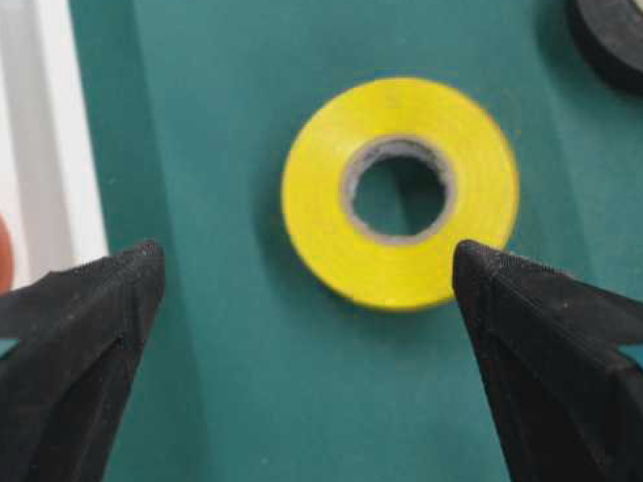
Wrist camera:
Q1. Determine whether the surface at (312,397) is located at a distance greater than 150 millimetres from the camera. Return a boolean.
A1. true

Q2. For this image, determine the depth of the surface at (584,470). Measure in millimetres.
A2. 122 millimetres or so.

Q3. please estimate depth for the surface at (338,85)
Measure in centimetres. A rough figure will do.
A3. The surface at (338,85) sits about 29 centimetres away.

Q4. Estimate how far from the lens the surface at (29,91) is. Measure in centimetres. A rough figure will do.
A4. Somewhere near 30 centimetres.

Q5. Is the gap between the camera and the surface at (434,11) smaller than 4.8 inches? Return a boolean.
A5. false

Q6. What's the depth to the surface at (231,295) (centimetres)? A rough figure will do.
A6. It's 28 centimetres away.

